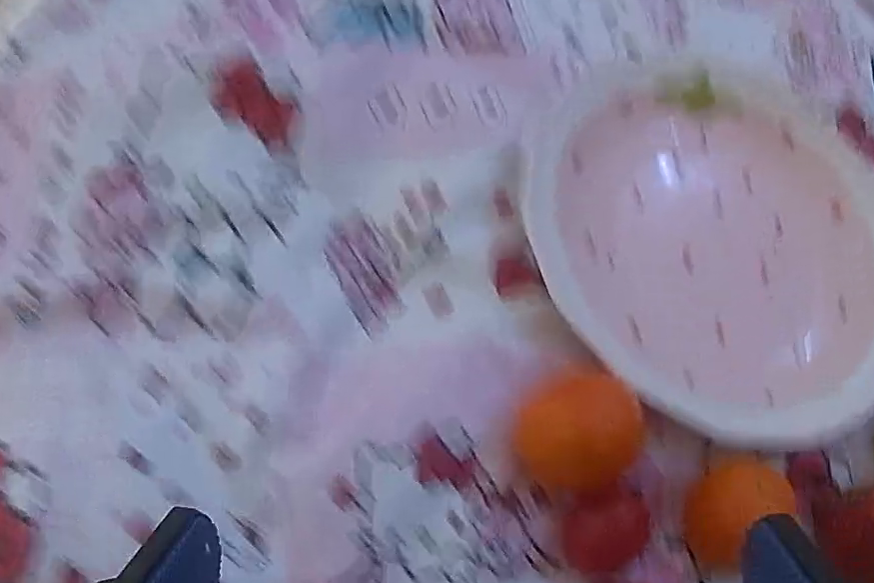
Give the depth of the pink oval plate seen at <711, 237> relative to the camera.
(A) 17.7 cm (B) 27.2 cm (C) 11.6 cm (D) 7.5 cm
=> B
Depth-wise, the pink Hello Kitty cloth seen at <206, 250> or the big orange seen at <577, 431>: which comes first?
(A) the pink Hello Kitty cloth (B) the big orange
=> B
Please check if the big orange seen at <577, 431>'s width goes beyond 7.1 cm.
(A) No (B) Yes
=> A
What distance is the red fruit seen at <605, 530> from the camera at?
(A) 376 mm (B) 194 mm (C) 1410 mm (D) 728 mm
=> B
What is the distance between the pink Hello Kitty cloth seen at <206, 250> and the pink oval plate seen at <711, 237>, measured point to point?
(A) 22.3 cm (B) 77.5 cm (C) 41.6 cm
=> A
